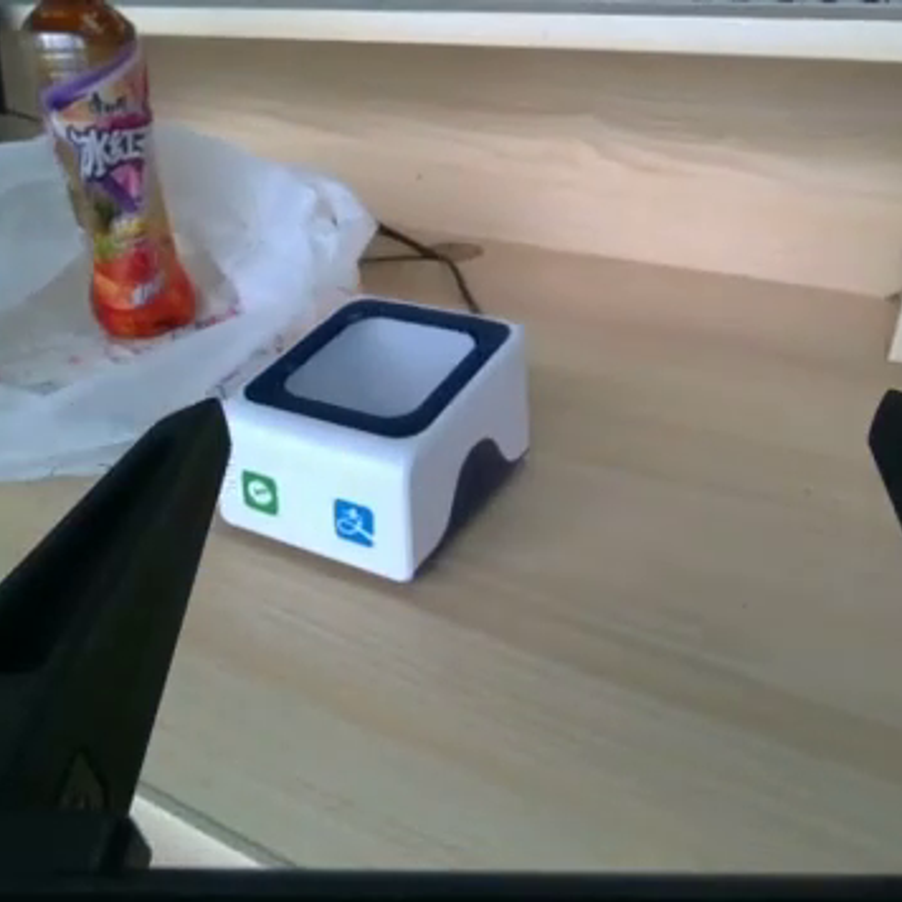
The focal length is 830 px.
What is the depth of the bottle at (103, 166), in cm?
48.1
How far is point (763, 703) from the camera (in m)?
0.283
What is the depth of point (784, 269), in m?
0.596
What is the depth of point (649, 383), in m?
0.472
